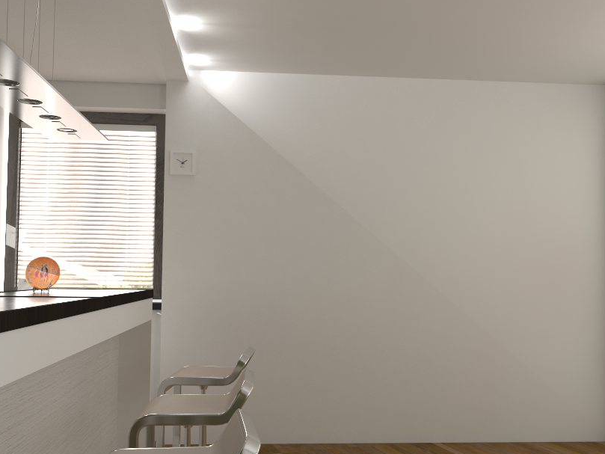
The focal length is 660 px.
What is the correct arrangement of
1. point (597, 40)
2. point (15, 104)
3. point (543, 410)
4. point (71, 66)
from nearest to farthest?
1. point (15, 104)
2. point (597, 40)
3. point (71, 66)
4. point (543, 410)

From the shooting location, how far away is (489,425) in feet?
16.2

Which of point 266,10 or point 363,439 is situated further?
point 363,439

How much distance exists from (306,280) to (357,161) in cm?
97

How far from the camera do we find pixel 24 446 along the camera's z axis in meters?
2.49

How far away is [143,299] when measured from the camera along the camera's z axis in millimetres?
3920

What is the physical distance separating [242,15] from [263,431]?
288 centimetres

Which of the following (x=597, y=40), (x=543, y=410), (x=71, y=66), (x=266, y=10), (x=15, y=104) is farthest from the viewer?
(x=543, y=410)

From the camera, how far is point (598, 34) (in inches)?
163

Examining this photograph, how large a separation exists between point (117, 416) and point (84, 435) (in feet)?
2.74

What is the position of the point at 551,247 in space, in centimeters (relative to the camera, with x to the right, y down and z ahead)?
(191, 16, 508)

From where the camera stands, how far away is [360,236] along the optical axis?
4980 millimetres

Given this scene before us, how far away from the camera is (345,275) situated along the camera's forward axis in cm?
495

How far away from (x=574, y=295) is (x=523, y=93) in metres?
1.61

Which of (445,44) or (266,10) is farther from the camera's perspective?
(445,44)

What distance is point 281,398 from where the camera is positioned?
15.9ft

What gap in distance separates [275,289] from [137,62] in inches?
73.3

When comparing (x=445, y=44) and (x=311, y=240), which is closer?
(x=445, y=44)

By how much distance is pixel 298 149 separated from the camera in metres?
4.99

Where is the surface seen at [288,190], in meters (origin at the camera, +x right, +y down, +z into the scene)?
(-0.11, -0.27, 4.96)

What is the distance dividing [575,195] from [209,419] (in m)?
3.82

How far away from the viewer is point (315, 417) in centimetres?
486

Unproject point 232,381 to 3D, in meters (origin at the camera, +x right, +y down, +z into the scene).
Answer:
(-0.34, 0.74, 3.17)
